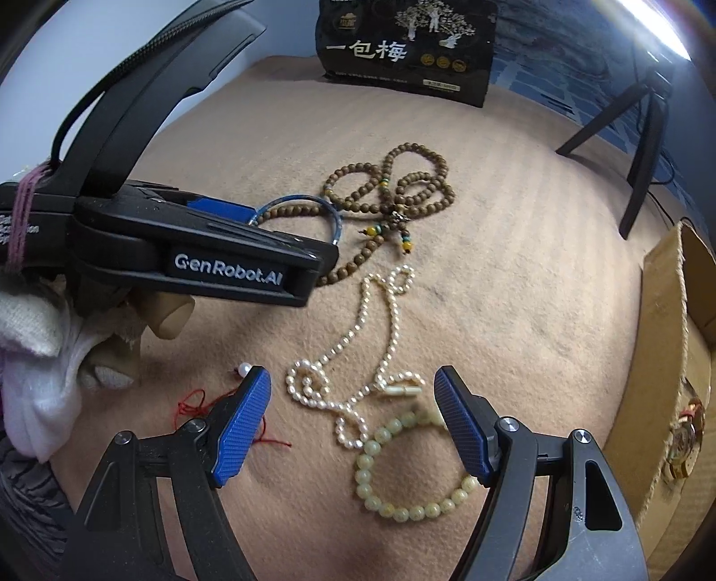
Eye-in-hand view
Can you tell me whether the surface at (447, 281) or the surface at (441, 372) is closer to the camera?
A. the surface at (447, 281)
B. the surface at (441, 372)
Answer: B
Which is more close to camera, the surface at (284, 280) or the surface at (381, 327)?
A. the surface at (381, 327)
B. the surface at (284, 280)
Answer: B
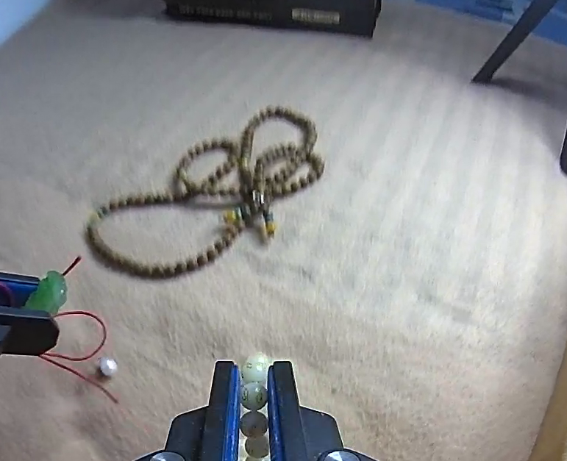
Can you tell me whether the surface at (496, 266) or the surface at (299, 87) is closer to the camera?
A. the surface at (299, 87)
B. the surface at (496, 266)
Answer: B
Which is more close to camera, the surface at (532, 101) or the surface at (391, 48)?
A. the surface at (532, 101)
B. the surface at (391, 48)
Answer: A
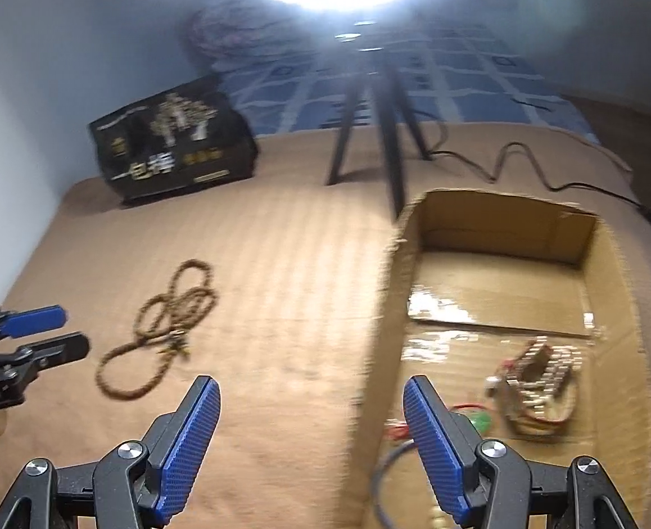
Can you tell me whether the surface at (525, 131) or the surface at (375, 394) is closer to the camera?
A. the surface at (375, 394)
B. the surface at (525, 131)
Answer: A
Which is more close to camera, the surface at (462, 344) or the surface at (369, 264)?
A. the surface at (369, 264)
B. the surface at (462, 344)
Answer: B
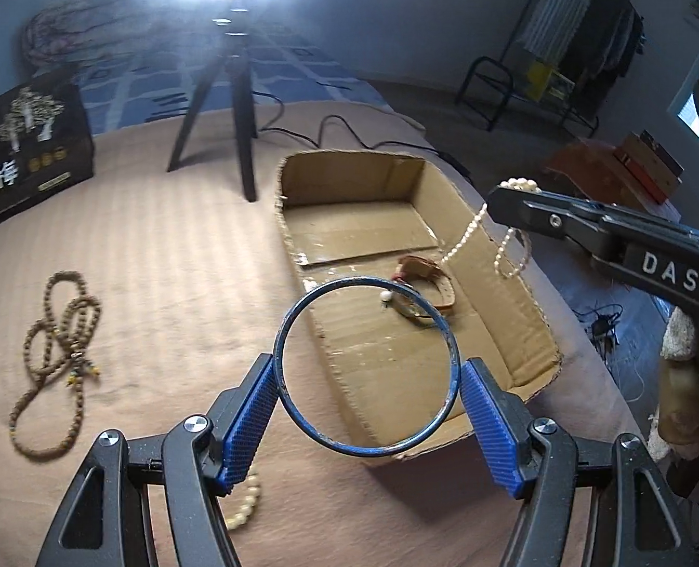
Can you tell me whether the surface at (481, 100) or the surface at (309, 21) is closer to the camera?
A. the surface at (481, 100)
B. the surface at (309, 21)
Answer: B
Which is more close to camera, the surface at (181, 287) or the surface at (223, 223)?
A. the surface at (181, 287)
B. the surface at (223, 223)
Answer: A
